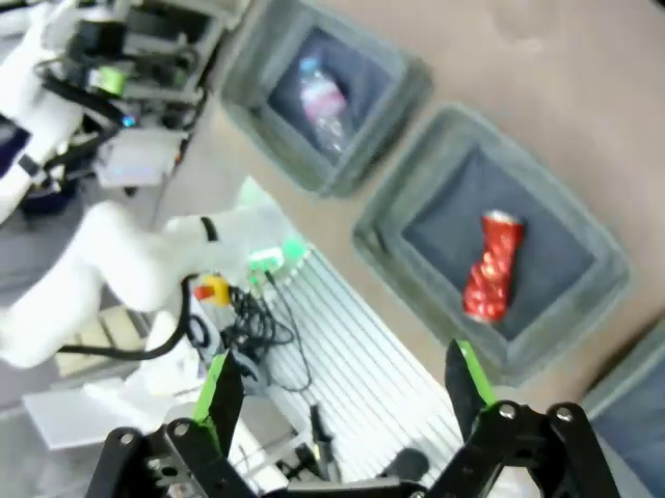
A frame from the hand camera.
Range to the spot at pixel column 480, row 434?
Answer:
Estimated at 8.5 cm.
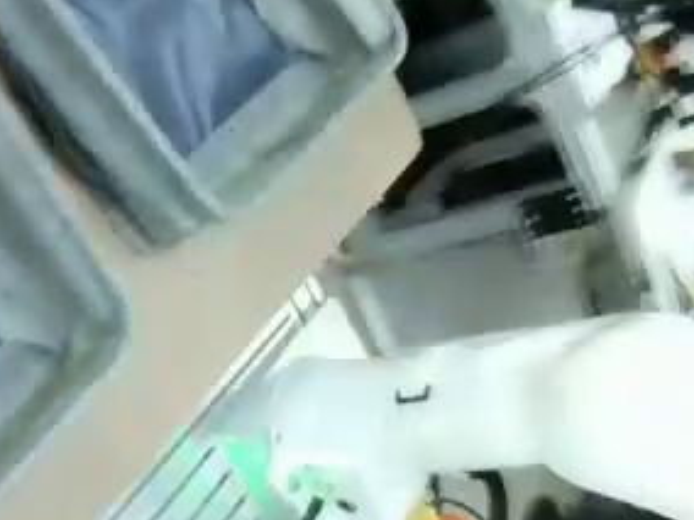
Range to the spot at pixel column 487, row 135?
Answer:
Estimated at 208.0 cm.
